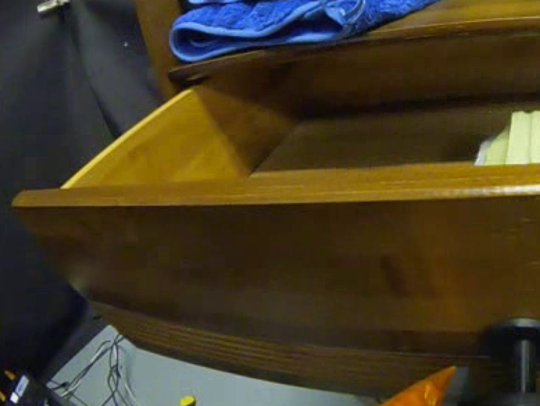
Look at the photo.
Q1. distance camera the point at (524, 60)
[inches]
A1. It's 12.9 in away.

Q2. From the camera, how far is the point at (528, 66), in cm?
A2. I'd say 32.8 cm.

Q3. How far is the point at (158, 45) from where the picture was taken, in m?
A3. Approximately 0.331 m.

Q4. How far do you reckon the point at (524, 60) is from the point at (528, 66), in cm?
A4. Best guess: 0.7 cm.

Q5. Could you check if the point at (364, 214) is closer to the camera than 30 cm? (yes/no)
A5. Yes.

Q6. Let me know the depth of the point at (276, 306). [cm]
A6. Somewhere near 16.7 cm.

